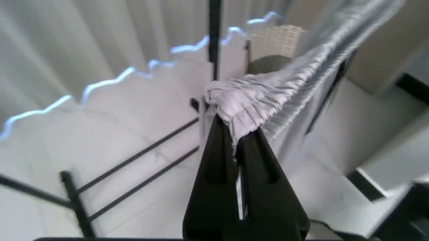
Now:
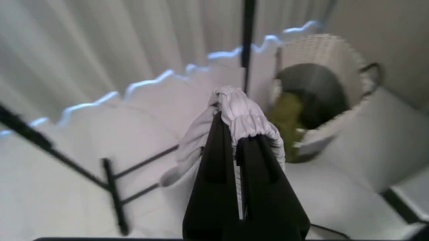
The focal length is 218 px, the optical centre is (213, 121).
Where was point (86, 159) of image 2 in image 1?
[40, 175]
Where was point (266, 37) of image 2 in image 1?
[230, 29]
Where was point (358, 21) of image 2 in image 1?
[316, 11]
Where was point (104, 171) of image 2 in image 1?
[64, 186]
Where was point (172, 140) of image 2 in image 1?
[141, 143]
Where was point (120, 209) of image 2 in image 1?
[89, 226]
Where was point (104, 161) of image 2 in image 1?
[63, 174]
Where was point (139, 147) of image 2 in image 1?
[104, 155]
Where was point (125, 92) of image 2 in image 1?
[80, 95]
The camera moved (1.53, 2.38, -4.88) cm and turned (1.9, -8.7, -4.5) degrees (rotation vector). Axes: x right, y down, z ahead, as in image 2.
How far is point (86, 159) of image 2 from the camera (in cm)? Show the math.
Same point in image 1: (40, 175)
Lens distortion: small
Without the rotation = (40, 175) rotated by (-1.9, 8.7, 4.5) degrees = (84, 166)
Shift in y = 166 − 159 = 7 px, too small to triangulate
Estimated depth ≈ 114.3 cm
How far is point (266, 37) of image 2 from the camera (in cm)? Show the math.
Same point in image 1: (230, 29)
Lens distortion: small
Without the rotation = (230, 29) rotated by (-1.9, 8.7, 4.5) degrees = (271, 38)
Shift in x = 271 − 266 = 5 px, too small to triangulate
Estimated depth ≈ 159.6 cm
